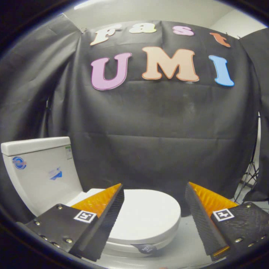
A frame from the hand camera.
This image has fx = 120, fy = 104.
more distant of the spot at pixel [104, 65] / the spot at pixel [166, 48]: spot at pixel [104, 65]
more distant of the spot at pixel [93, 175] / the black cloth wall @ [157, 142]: spot at pixel [93, 175]
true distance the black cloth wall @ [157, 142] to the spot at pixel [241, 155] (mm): 601
